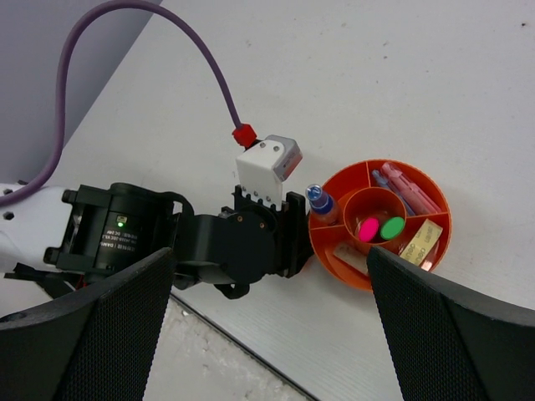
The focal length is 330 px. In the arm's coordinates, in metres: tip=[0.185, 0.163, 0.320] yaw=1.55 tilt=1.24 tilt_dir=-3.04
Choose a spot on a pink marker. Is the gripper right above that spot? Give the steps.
Pink marker: pixel (369, 229)
Spot straight below the gripper: (356, 295)
Error right in the image ≈ 0.032 m
Error up in the image ≈ 0.054 m
Image right, in the arm's axes = (cos(yaw), sin(yaw)) = (cos(1.55), sin(1.55)) = (0.021, 1.000)
Image up, in the arm's axes = (-sin(yaw), cos(yaw)) = (-1.000, 0.021)
Move = error right × image right + error up × image up = 0.032 × (0.021, 1.000) + 0.054 × (-1.000, 0.021) = (-0.053, 0.033) m
Goal = tip + move = (0.185, 0.163) + (-0.053, 0.033) = (0.132, 0.196) m
Distance to move = √((-0.053)² + 0.033²) = 0.062 m
Lined up (within 0.02 m)? 0.062 ≥ 0.02, so no
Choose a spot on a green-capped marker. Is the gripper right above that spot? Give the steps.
Green-capped marker: pixel (394, 225)
Spot straight below the gripper: (356, 295)
Error right in the image ≈ 0.056 m
Error up in the image ≈ 0.055 m
Image right, in the arm's axes = (cos(yaw), sin(yaw)) = (cos(1.55), sin(1.55)) = (0.021, 1.000)
Image up, in the arm's axes = (-sin(yaw), cos(yaw)) = (-1.000, 0.021)
Move = error right × image right + error up × image up = 0.056 × (0.021, 1.000) + 0.055 × (-1.000, 0.021) = (-0.054, 0.057) m
Goal = tip + move = (0.185, 0.163) + (-0.054, 0.057) = (0.131, 0.220) m
Distance to move = √((-0.054)² + 0.057²) = 0.079 m
Lined up (within 0.02 m)? 0.079 ≥ 0.02, so no
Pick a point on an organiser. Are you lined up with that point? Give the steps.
Organiser: pixel (361, 205)
Spot straight below the gripper: (356, 295)
Error right in the image ≈ 0.024 m
Error up in the image ≈ 0.090 m
Image right, in the arm's axes = (cos(yaw), sin(yaw)) = (cos(1.55), sin(1.55)) = (0.021, 1.000)
Image up, in the arm's axes = (-sin(yaw), cos(yaw)) = (-1.000, 0.021)
Move = error right × image right + error up × image up = 0.024 × (0.021, 1.000) + 0.090 × (-1.000, 0.021) = (-0.089, 0.026) m
Goal = tip + move = (0.185, 0.163) + (-0.089, 0.026) = (0.096, 0.189) m
Distance to move = √((-0.089)² + 0.026²) = 0.093 m
Lined up (within 0.02 m)? 0.093 ≥ 0.02, so no
